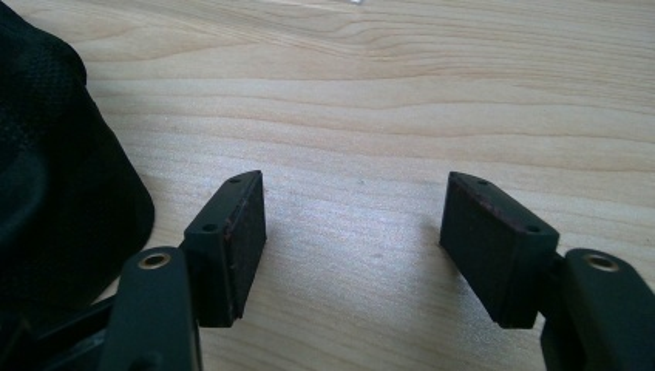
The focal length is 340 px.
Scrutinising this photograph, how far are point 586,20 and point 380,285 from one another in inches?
6.54

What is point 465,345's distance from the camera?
92 mm

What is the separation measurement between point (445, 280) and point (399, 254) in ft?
0.050

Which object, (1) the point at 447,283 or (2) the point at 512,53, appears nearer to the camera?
(1) the point at 447,283

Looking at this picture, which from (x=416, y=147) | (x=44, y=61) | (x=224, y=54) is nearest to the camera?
(x=44, y=61)

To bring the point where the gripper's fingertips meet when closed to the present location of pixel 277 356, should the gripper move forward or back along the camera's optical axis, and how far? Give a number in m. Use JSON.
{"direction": "back", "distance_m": 0.022}

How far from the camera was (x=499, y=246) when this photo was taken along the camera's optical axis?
0.070 metres

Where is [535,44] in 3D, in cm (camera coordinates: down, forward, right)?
(-6.5, 15.3, 9.5)

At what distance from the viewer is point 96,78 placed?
0.463 ft

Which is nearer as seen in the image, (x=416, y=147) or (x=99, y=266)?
(x=99, y=266)

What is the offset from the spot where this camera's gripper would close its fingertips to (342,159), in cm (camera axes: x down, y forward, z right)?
(-1.6, 0.9, -0.3)

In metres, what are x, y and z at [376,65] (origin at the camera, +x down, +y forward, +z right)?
(-0.052, 0.145, 0.021)

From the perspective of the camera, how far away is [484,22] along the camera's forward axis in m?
0.160

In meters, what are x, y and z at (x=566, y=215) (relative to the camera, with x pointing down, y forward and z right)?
(0.010, 0.111, 0.079)

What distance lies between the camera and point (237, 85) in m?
0.139

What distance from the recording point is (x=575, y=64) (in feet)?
0.479

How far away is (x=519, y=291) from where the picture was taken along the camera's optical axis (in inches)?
2.65

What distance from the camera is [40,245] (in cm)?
7.7

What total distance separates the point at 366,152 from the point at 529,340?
7.5 centimetres

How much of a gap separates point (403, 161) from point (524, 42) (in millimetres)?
91

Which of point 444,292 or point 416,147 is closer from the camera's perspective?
point 444,292

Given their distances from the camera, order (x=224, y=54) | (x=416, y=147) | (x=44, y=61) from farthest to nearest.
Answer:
(x=224, y=54) > (x=416, y=147) > (x=44, y=61)

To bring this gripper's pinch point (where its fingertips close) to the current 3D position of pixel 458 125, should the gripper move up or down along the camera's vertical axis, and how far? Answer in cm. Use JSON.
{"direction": "up", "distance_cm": 2.9}

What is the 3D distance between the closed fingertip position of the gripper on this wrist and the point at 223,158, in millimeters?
50

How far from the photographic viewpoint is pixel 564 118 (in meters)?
0.131

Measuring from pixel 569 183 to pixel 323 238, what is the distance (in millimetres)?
88

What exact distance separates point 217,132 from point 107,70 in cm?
6.3
